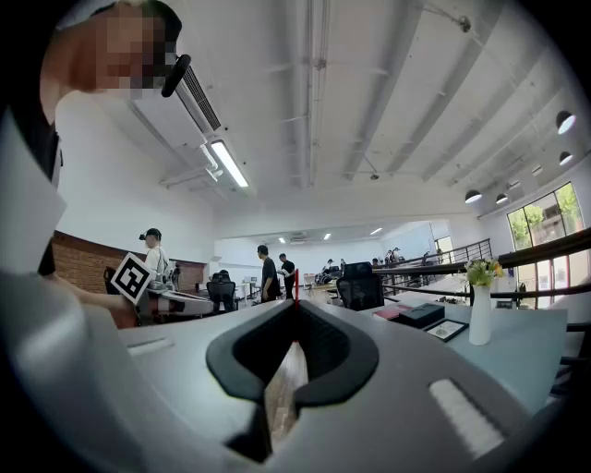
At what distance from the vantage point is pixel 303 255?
215.91 inches

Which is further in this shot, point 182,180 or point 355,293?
point 182,180

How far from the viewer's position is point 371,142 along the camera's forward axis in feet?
8.79

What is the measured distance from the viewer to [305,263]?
17.663 ft

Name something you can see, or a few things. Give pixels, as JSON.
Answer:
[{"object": "boxes", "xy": [421, 315]}]

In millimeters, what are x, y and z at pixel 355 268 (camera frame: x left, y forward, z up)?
(-672, 1524, -413)

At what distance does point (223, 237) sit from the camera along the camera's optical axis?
367.4 centimetres

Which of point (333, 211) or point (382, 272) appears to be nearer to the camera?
point (382, 272)

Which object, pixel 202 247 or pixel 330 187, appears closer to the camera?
pixel 202 247

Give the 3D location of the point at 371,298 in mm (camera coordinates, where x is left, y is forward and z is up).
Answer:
(-819, 1362, -735)

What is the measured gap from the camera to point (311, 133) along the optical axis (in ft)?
6.83

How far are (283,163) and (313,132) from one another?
1090 millimetres

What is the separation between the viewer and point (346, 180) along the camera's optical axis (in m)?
3.80

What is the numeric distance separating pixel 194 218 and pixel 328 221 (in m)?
3.43

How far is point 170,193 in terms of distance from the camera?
2.29 metres

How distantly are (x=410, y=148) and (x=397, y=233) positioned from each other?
362.5 centimetres

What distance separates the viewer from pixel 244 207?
385.9 cm

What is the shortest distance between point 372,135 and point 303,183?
6.613 ft
